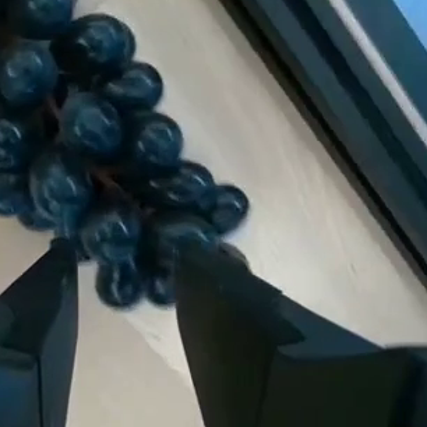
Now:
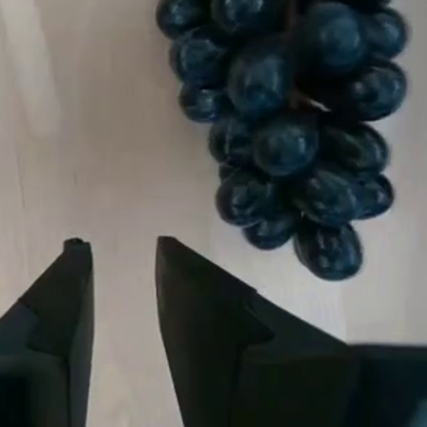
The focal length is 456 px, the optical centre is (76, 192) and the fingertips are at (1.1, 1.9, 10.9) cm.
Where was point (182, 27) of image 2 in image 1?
out of view
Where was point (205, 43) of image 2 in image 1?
[6, 177]
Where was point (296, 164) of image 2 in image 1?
[130, 242]
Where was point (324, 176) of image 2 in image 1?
[168, 230]
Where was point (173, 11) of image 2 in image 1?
out of view
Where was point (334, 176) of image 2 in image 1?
[176, 226]
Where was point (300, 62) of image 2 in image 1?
[82, 155]
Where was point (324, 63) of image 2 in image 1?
[96, 152]
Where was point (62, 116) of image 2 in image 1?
out of view
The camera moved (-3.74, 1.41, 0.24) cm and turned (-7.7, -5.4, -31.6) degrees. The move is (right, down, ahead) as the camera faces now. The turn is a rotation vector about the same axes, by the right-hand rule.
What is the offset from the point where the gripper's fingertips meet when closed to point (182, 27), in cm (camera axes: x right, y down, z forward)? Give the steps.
In image 1: out of view, so can't triangulate
Depth ≈ 13.7 cm
Right of the camera = (x - centre x) * depth / focal length = (182 - 76) * 13.7 / 456 = 3.2 cm
Down from the camera = (y - centre y) * depth / focal length = (27 - 192) * 13.7 / 456 = -5.0 cm
From the fingertips = (right, down, depth) - fingertips = (3.2, -5.0, 13.7) - (1.1, 1.9, 10.9) = (2.1, -6.9, 2.8) cm
Between the fingers? no
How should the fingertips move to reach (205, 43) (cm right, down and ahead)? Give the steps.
In image 1: (6, 177)
Lens distortion: small
With the camera's turn undone = (6, 177) rotated by (7.7, 5.4, 31.6) degrees = (82, 95)
Disparity in x = 82 - 205 = -123 px
Pixels from centre = 82 - 76 = 6 px
Depth = (focal length * move right - pixels from centre * move ahead) / disparity = (456 * (-3.74) - 6 * 0.24) / (-123) = (-1705.44 - 1.44) / (-123) = -1706.88 / (-123) = 13.9 cm
Right of the camera = (x - centre x) * depth / focal length = (205 - 76) * 13.9 / 456 = 3.9 cm
Down from the camera = (y - centre y) * depth / focal length = (43 - 192) * 13.9 / 456 = -4.5 cm
From the fingertips = (right, down, depth) - fingertips = (3.9, -4.5, 13.9) - (1.1, 1.9, 10.9) = (2.8, -6.4, 3.0) cm
Between the fingers? no
